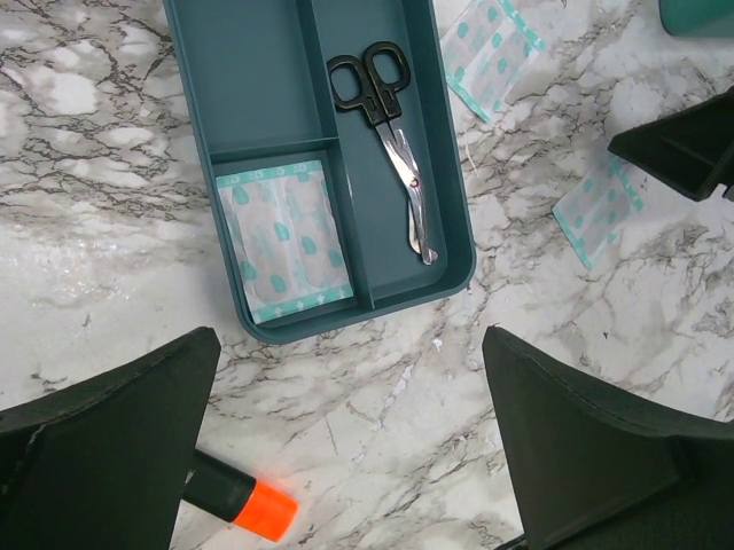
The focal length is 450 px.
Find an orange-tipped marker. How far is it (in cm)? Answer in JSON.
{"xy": [220, 489], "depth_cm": 25.1}
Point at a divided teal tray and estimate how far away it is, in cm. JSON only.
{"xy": [254, 56], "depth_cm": 26.3}
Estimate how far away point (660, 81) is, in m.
0.407
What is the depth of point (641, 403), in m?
0.084
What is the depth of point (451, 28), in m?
0.316
